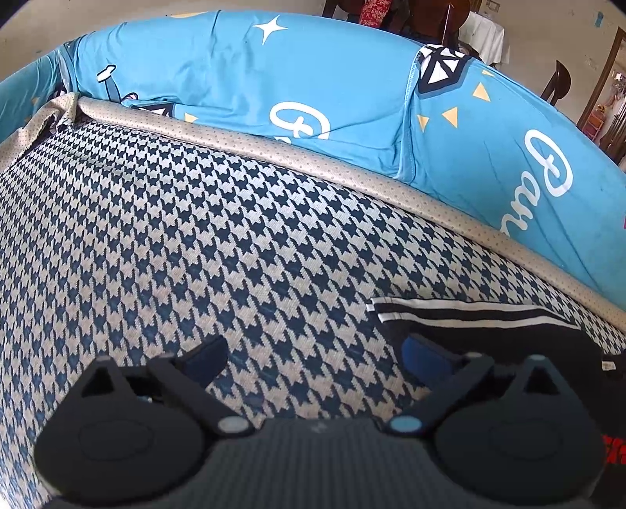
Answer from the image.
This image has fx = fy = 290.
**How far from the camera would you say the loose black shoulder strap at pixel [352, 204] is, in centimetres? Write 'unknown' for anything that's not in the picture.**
unknown

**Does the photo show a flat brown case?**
no

**Depth of the blue cushioned backrest at pixel [313, 78] from the viewer, in centimetres? Write 'unknown' for anything that's not in the picture.**
The depth is 27.7 cm.

**how far is it the surface at [337, 100] to the surface at [384, 309]
I need it in centimetres.**
22.8 cm or so.

